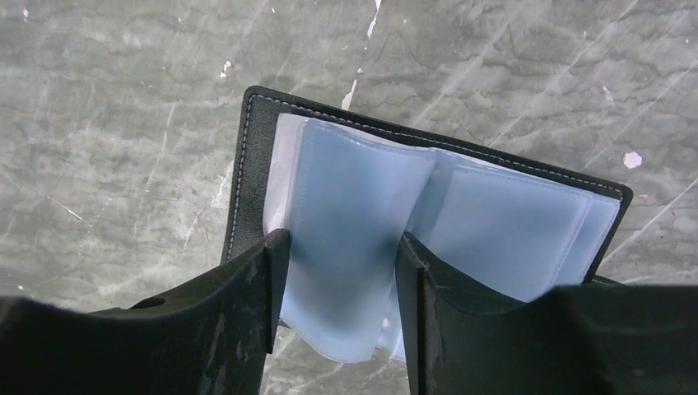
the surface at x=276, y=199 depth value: 15cm
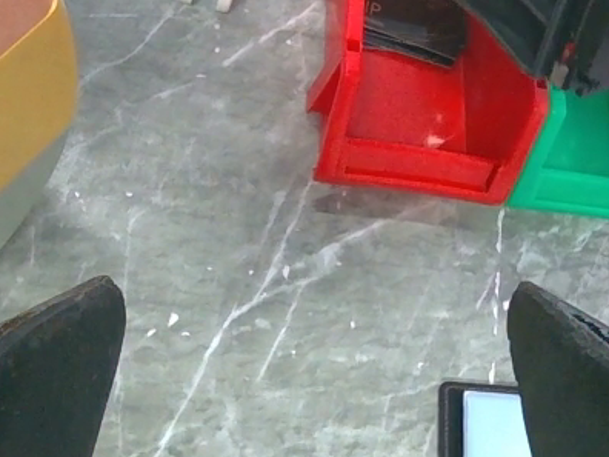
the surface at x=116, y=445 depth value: 34cm
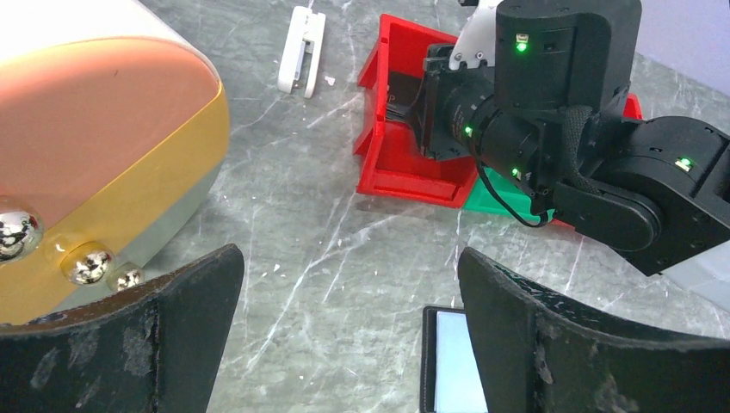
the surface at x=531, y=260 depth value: 45cm
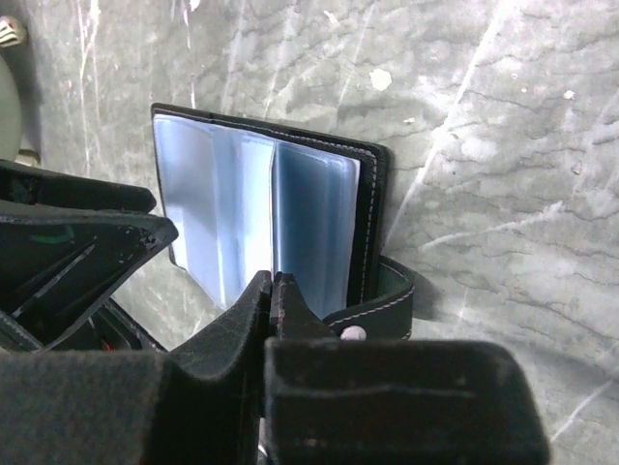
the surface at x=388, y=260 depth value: 16cm
